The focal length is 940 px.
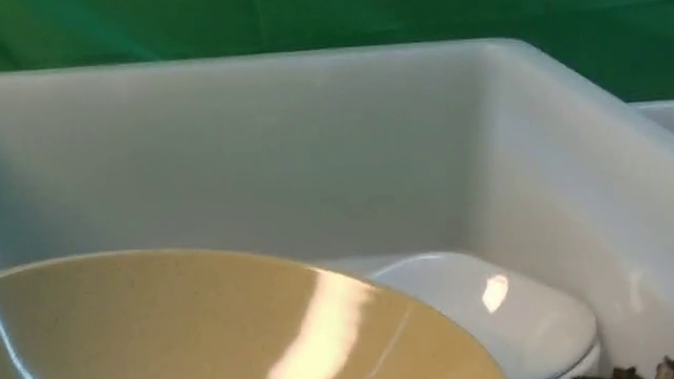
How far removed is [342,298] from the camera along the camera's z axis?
0.410 m

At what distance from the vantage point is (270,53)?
26.63 inches

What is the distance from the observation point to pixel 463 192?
651mm

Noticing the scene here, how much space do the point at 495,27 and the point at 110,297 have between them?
0.381m

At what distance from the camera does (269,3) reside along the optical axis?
0.662 metres

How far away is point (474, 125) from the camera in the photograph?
24.99 inches

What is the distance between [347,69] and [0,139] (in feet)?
0.739

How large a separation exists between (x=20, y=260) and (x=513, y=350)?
33.0cm

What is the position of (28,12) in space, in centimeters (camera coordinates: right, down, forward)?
(-21.4, -12.4, 65.0)

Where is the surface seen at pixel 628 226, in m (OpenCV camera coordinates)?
(0.140, 0.018, 0.467)

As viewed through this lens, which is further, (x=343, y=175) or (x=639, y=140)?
(x=343, y=175)

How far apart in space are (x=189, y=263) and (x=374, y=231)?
0.805 feet

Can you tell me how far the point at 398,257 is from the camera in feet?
2.142

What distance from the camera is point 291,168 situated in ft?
2.055

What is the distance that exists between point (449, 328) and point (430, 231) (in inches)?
11.27

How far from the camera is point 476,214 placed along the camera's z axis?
25.68 inches

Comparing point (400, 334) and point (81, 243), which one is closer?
point (400, 334)

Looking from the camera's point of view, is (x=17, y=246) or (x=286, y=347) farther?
(x=17, y=246)

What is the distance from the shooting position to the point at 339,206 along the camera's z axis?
641mm

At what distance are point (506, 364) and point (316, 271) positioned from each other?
0.118 m

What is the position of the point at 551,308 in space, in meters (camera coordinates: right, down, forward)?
(0.113, 0.063, 0.507)
